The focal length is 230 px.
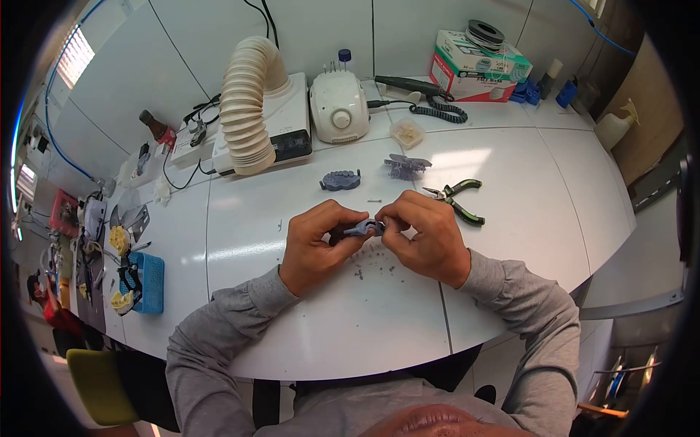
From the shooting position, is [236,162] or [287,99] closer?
[236,162]

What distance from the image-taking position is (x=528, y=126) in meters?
0.41

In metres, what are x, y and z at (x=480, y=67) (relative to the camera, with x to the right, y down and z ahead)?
(0.257, -0.289, 0.326)

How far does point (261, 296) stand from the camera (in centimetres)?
26.8

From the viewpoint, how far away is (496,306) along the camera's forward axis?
0.24 meters

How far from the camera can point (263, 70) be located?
0.23m

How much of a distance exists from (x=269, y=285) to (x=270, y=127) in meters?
0.26

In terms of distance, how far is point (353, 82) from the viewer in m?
0.37

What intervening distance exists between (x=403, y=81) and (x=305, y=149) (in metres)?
0.26

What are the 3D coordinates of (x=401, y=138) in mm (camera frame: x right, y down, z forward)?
(89, -132, 384)

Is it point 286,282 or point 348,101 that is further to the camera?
point 348,101

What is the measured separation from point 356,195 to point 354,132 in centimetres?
11.8

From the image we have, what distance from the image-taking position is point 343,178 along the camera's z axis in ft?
1.19

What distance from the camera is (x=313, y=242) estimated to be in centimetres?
26.2

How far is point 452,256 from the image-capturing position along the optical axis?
0.24 metres

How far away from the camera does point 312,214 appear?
26.5 centimetres

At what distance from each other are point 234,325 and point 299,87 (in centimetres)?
42.9

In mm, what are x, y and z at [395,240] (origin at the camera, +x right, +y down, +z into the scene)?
(51, 34, 263)

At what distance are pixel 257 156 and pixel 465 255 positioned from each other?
28.6cm

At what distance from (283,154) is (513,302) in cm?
43.1

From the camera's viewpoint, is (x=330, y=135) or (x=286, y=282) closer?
(x=286, y=282)
